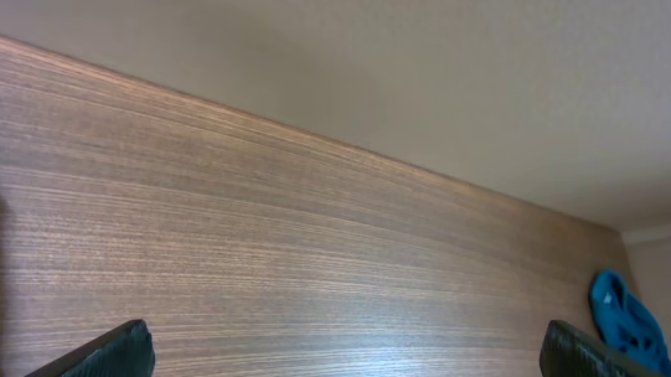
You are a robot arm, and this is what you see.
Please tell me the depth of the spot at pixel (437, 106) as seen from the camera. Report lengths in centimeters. Roughly 40.9 centimeters.
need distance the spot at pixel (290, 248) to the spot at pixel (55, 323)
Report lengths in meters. Roughly 0.193 meters.
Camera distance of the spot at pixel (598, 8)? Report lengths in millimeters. Roughly 288 millimeters.
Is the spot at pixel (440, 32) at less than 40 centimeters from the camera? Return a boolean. True
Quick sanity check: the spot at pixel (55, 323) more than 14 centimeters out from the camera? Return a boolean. True
